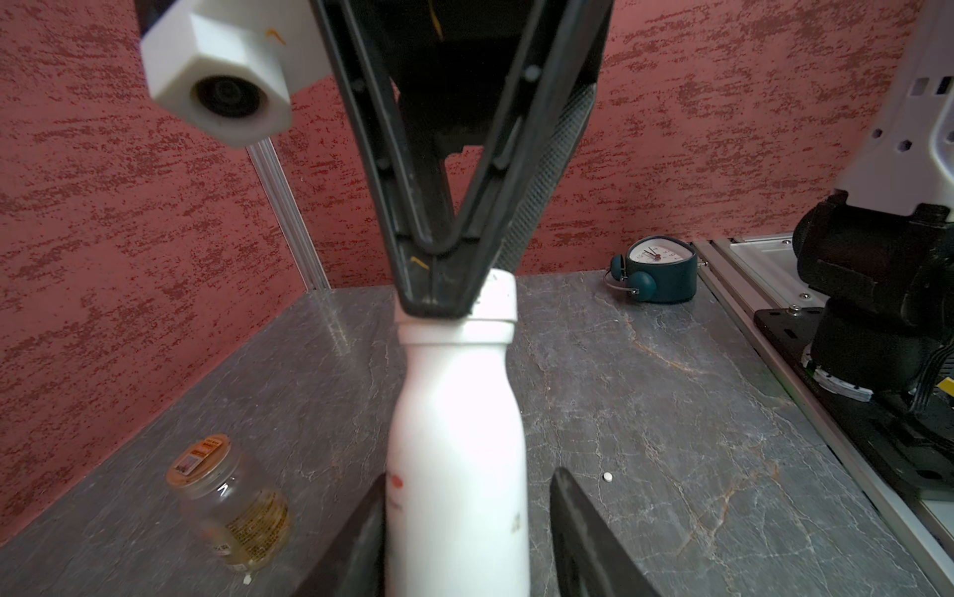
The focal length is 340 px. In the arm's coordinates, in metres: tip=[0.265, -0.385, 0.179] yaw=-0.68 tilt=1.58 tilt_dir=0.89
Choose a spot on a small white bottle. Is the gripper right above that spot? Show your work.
Small white bottle: at (458, 548)
Where the gripper would land: (470, 491)
Gap right in the picture ≈ 0.001 m
Gap up in the picture ≈ -0.021 m
Picture right, in the arm's axes = (cos(yaw), sin(yaw)) = (cos(-0.68), sin(-0.68)) = (0.778, -0.629)
Picture up, in the arm's axes = (-sin(yaw), cos(yaw)) = (0.629, 0.778)
Move = gap right * picture right + gap up * picture up = 0.001 * (0.778, -0.629) + (-0.021) * (0.629, 0.778) = (-0.012, -0.017) m
Target = tip + move = (0.265, -0.385) + (-0.012, -0.017) = (0.253, -0.402) m
Length of the move = sqrt((-0.012)^2 + (-0.017)^2) = 0.021 m
Lined up (within 0.02 m)? 0.021 >= 0.02, so no
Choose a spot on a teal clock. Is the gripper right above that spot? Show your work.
Teal clock: at (654, 270)
Where the gripper would land: (470, 491)
Gap right in the picture ≈ 0.214 m
Gap up in the picture ≈ 0.324 m
Picture right, in the arm's axes = (cos(yaw), sin(yaw)) = (cos(-0.68), sin(-0.68)) = (0.778, -0.629)
Picture up, in the arm's axes = (-sin(yaw), cos(yaw)) = (0.629, 0.778)
Move = gap right * picture right + gap up * picture up = 0.214 * (0.778, -0.629) + 0.324 * (0.629, 0.778) = (0.370, 0.117) m
Target = tip + move = (0.265, -0.385) + (0.370, 0.117) = (0.635, -0.268) m
Length of the move = sqrt(0.370^2 + 0.117^2) = 0.388 m
Lined up (within 0.02 m)? 0.388 >= 0.02, so no
